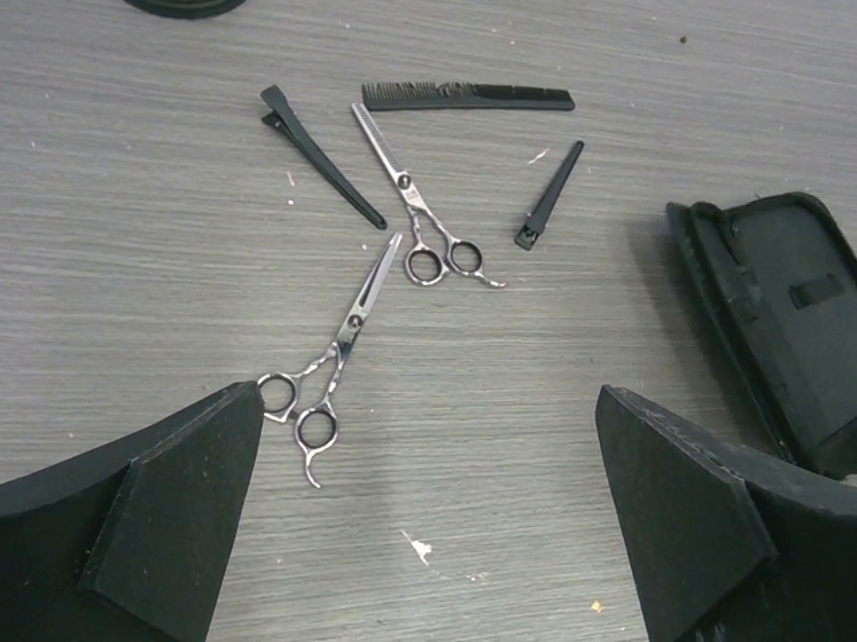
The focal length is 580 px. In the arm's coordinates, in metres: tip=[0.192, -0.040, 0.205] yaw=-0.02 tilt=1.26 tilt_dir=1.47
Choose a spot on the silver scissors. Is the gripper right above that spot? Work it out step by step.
Silver scissors: at (419, 210)
Spot straight below the gripper: (345, 478)
Gap right in the picture: about 0.039 m
Gap up in the picture: about 0.179 m
Picture right, in the arm's axes = (cos(yaw), sin(yaw)) = (cos(-0.02), sin(-0.02)) = (1.000, -0.020)
Picture up, in the arm's axes = (-sin(yaw), cos(yaw)) = (0.020, 1.000)
Move = gap right * picture right + gap up * picture up = 0.039 * (1.000, -0.020) + 0.179 * (0.020, 1.000) = (0.043, 0.178) m
New position = tip + move = (0.192, -0.040) + (0.043, 0.178) = (0.235, 0.138) m
Length of the move = sqrt(0.043^2 + 0.178^2) = 0.183 m
Lined up (within 0.02 m)? 0.183 >= 0.02, so no
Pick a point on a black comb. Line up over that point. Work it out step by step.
Black comb: at (388, 96)
Spot straight below the gripper: (345, 478)
Gap right in the picture: about 0.015 m
Gap up in the picture: about 0.270 m
Picture right, in the arm's axes = (cos(yaw), sin(yaw)) = (cos(-0.02), sin(-0.02)) = (1.000, -0.020)
Picture up, in the arm's axes = (-sin(yaw), cos(yaw)) = (0.020, 1.000)
Move = gap right * picture right + gap up * picture up = 0.015 * (1.000, -0.020) + 0.270 * (0.020, 1.000) = (0.020, 0.270) m
New position = tip + move = (0.192, -0.040) + (0.020, 0.270) = (0.212, 0.230) m
Length of the move = sqrt(0.020^2 + 0.270^2) = 0.271 m
Lined up to begin with (within 0.02 m)? 0.271 >= 0.02, so no
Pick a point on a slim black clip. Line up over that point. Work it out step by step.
Slim black clip: at (530, 233)
Spot straight below the gripper: (345, 478)
Gap right in the picture: about 0.119 m
Gap up in the picture: about 0.170 m
Picture right, in the arm's axes = (cos(yaw), sin(yaw)) = (cos(-0.02), sin(-0.02)) = (1.000, -0.020)
Picture up, in the arm's axes = (-sin(yaw), cos(yaw)) = (0.020, 1.000)
Move = gap right * picture right + gap up * picture up = 0.119 * (1.000, -0.020) + 0.170 * (0.020, 1.000) = (0.122, 0.168) m
New position = tip + move = (0.192, -0.040) + (0.122, 0.168) = (0.314, 0.128) m
Length of the move = sqrt(0.122^2 + 0.168^2) = 0.208 m
Lined up to begin with (within 0.02 m)? 0.208 >= 0.02, so no
